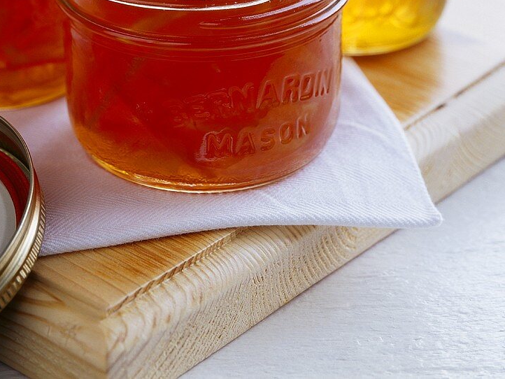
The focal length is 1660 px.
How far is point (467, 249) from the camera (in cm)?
50.0
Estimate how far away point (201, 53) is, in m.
0.469
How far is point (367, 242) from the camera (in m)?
0.502
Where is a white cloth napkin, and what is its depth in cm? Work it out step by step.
Position in the image: (300, 198)
Edge pixels: (45, 192), (420, 173)
Size in the image = sqrt((420 - 45)^2 + (192 - 173)^2) = 375 px
True size: about 11.1 cm
Distance from the camera = focal length * true size / size in the image = 1660 * 11.1 / 375 = 49.1 cm
